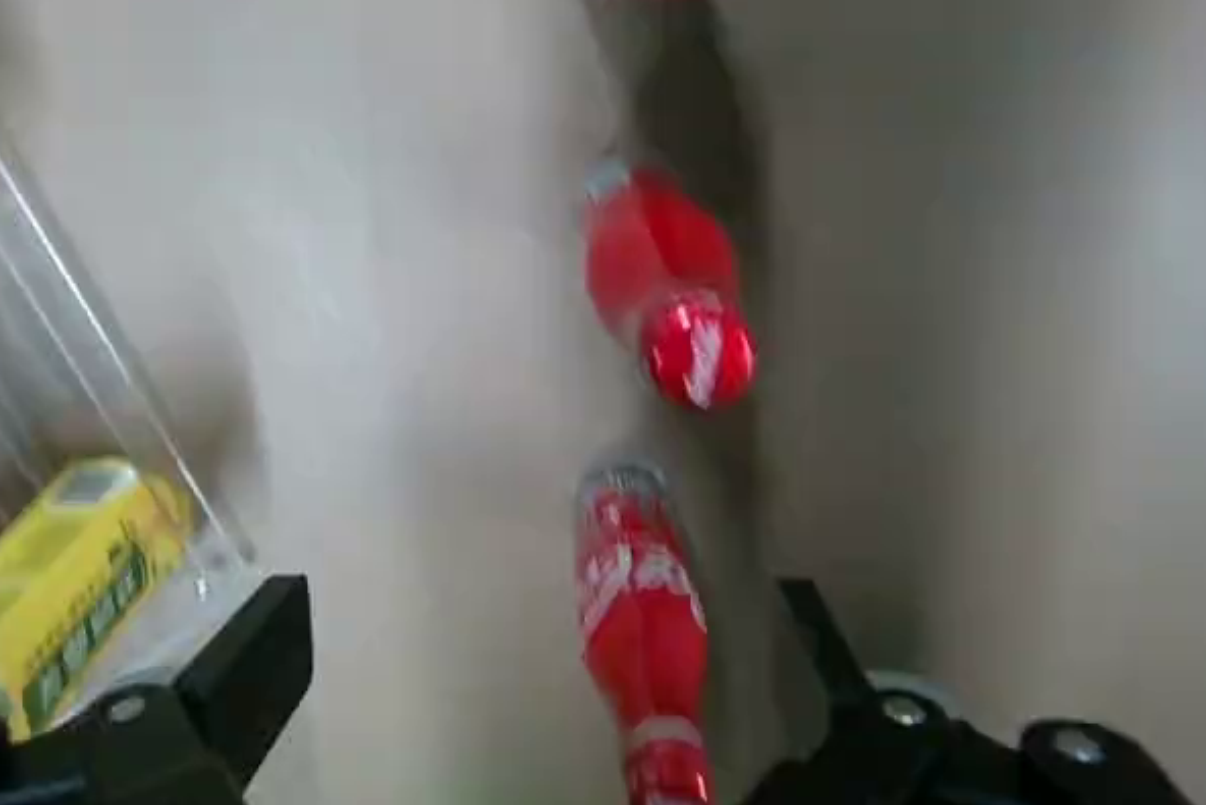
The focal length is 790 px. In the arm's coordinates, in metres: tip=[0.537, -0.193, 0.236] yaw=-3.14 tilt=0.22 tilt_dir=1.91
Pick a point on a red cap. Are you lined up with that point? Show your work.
Red cap: at (695, 343)
Spot straight below the gripper: (542, 281)
Error right in the image ≈ 0.038 m
Error up in the image ≈ 0.033 m (measured in the arm's xy plane; from this camera angle, the point appears below the landing spot)
Image right, in the arm's axes = (cos(yaw), sin(yaw)) = (cos(-3.14), sin(-3.14)) = (-1.000, -0.002)
Image up, in the arm's axes = (-sin(yaw), cos(yaw)) = (0.002, -1.000)
Move = error right × image right + error up × image up = 0.038 × (-1.000, -0.002) + 0.033 × (0.002, -1.000) = (-0.038, -0.033) m
Target = tip + move = (0.537, -0.193) + (-0.038, -0.033) = (0.499, -0.226) m
Length of the move = √((-0.038)² + (-0.033)²) = 0.050 m
Lined up (within 0.02 m)? 0.050 ≥ 0.02, so no
